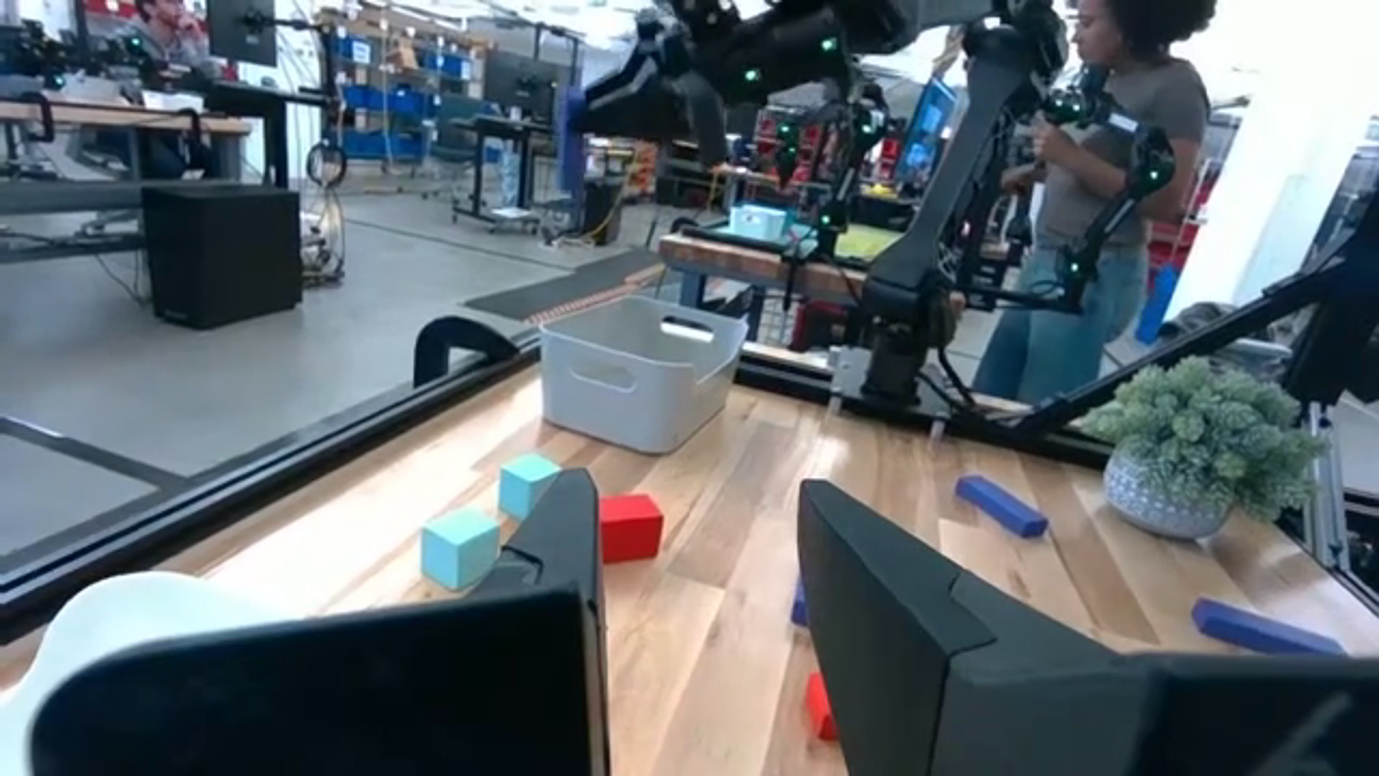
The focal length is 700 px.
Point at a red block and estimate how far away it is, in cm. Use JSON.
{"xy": [630, 514], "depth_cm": 41.9}
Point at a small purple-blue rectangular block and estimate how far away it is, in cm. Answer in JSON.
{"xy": [1026, 524], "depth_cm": 53.3}
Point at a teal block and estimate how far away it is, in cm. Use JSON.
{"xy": [462, 531], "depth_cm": 37.3}
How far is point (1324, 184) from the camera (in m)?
3.158
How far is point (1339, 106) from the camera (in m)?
3.089
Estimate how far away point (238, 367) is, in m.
2.658
